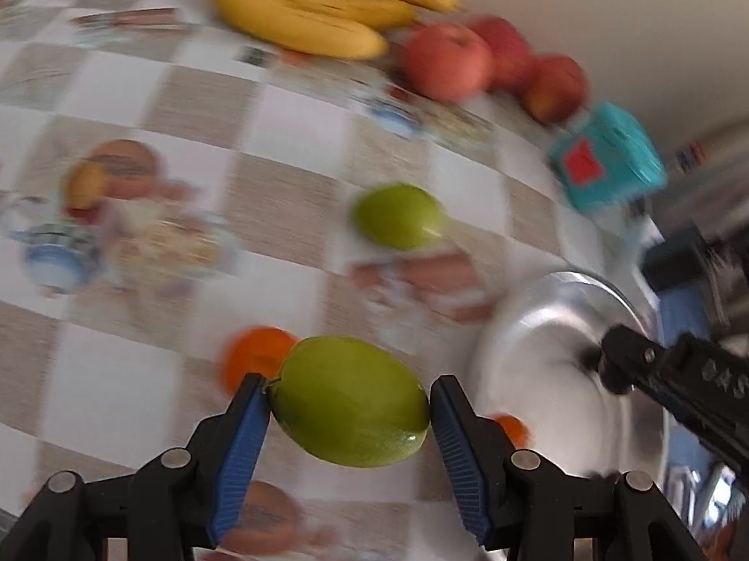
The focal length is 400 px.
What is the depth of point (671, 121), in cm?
40.1
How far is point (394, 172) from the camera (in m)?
0.261
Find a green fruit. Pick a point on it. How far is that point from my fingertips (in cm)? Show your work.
Where the fingertips would meet: pixel (344, 380), depth ~ 13.1 cm
Green fruit: pixel (355, 407), depth ~ 10.3 cm
Forward = object depth - fingertip depth = 10.3 - 13.1 = -2.8 cm
Right of the fingertips ~ 0.3 cm
Down from the fingertips ~ 0.0 cm
Total distance = sqrt(forward**2 + right**2 + down**2) = sqrt((-2.8)**2 + 0.3**2 + 0.0**2) = 2.8 cm
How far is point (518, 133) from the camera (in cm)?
33.8
